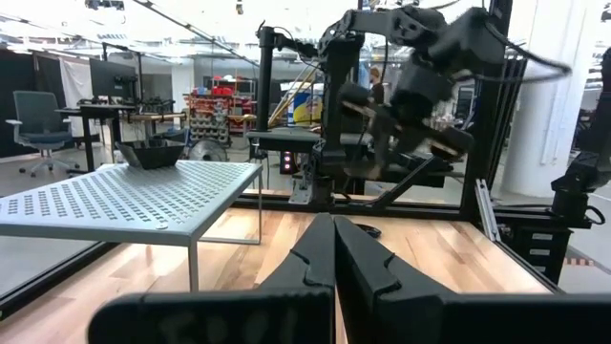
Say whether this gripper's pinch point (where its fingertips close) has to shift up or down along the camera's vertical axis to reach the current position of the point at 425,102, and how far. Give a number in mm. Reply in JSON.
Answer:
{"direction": "up", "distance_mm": 112}

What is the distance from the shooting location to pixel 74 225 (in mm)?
264

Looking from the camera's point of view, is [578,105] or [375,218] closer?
[375,218]

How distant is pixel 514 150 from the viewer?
355.1 cm

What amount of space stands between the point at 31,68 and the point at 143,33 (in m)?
1.42

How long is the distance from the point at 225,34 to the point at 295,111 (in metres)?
3.46

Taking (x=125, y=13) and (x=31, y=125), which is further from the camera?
(x=125, y=13)

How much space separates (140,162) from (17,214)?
0.20m

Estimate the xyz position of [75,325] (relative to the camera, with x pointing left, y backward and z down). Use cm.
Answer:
(27.2, -35.7, 17.6)

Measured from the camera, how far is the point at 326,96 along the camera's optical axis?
2.311 ft

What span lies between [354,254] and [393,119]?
361mm

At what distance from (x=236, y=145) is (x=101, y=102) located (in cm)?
158.1

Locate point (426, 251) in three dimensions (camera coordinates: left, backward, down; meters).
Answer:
(-0.221, -0.578, 0.144)

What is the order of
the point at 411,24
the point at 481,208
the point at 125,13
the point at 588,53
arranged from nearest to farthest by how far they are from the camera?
the point at 411,24 → the point at 481,208 → the point at 588,53 → the point at 125,13

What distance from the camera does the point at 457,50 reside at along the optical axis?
38.1 cm

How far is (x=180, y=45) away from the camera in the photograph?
14.410ft

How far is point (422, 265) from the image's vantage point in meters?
0.53

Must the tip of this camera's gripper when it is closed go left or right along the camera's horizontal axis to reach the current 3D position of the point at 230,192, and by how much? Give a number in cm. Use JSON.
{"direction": "left", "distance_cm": 10.6}

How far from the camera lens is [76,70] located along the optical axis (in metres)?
4.25

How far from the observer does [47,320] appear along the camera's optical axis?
36.4cm

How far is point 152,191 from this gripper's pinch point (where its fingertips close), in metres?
0.32

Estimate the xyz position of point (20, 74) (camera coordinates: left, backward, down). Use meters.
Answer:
(3.553, -3.780, -1.245)

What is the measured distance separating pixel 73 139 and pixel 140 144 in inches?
157.73

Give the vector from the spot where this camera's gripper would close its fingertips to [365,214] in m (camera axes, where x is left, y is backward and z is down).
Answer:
(-0.130, -0.653, 0.078)

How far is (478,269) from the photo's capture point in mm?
518

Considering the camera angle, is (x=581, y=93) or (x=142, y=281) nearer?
(x=142, y=281)

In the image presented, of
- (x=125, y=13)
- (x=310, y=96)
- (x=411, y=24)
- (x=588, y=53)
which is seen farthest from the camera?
(x=125, y=13)
